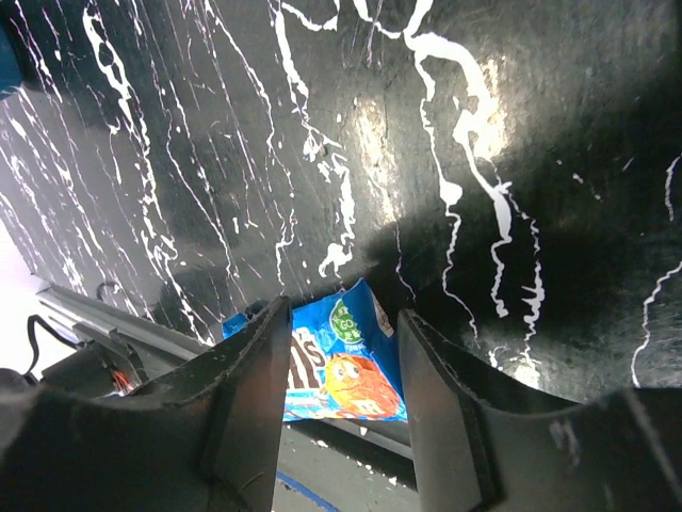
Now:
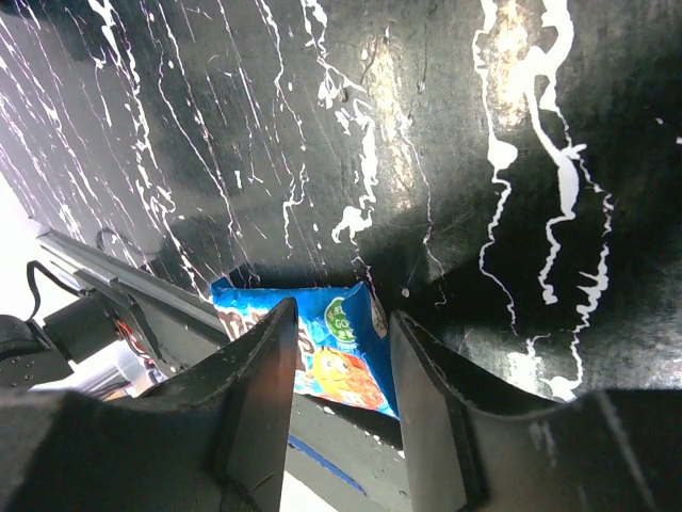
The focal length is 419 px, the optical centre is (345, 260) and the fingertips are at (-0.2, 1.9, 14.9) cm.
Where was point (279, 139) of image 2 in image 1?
[271, 188]
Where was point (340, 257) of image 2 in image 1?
[327, 290]
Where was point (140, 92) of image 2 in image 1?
[149, 153]
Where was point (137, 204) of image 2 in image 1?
[142, 253]
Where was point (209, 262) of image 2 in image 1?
[208, 305]
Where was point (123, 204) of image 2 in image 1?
[127, 254]
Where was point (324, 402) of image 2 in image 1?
[321, 434]
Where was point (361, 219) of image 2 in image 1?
[343, 254]
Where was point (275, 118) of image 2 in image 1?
[268, 171]
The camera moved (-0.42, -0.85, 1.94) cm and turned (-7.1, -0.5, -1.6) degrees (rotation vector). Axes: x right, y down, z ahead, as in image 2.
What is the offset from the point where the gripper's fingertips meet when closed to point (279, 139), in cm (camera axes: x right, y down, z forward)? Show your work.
Same point in image 1: (271, 188)
Lens distortion: small
With the camera's turn undone = (271, 188) rotated by (7.1, 0.5, 1.6) degrees = (275, 131)
Parallax in y = 131 - 139 = -8 px, too small to triangulate
Estimated depth ~ 14.5 cm
Right of the camera = (x - centre x) * depth / focal length = (279 - 345) * 14.5 / 419 = -2.3 cm
Down from the camera = (y - centre y) * depth / focal length = (139 - 260) * 14.5 / 419 = -4.2 cm
Offset = (right, down, depth) - fingertips = (-2.3, -4.2, 14.5) - (-0.2, 1.9, 14.9) = (-2.1, -6.1, -0.4) cm
Would closing now pinch that exact spot? no
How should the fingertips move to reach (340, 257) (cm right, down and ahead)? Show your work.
Same point in image 1: (327, 290)
Lens distortion: small
With the camera's turn undone = (327, 290) rotated by (7.1, 0.5, 1.6) degrees = (331, 238)
Parallax in y = 238 - 257 = -19 px
Pixels from centre = 238 - 260 = -22 px
Depth = (focal length * move down - pixels from centre * move ahead) / parallax = (419 * (-0.85) - (-22) * 1.94) / (-19) = (-356.15 - (-42.68)) / (-19) = -313.47 / (-19) = 16.5 cm
Right of the camera = (x - centre x) * depth / focal length = (340 - 345) * 16.5 / 419 = -0.2 cm
Down from the camera = (y - centre y) * depth / focal length = (257 - 260) * 16.5 / 419 = -0.1 cm
Offset = (right, down, depth) - fingertips = (-0.2, -0.1, 16.5) - (-0.2, 1.9, 14.9) = (0.0, -2.0, 1.6) cm
Would closing now pinch that exact spot? no
